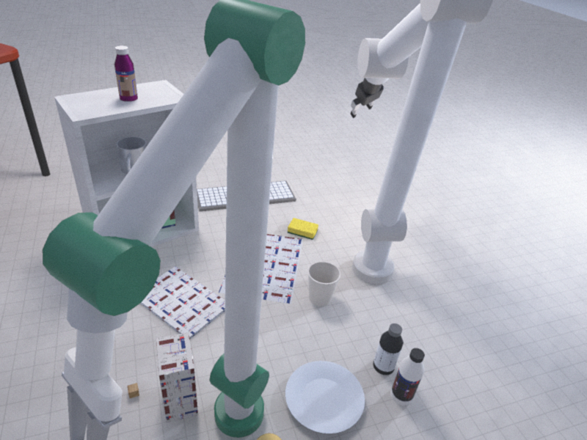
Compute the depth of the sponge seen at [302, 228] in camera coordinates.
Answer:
59.7 in
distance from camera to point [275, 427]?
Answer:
38.7 in
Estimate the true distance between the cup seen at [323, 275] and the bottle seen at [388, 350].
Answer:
12.3 in
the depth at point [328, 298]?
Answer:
49.4 in
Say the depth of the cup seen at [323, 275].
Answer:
51.0 in
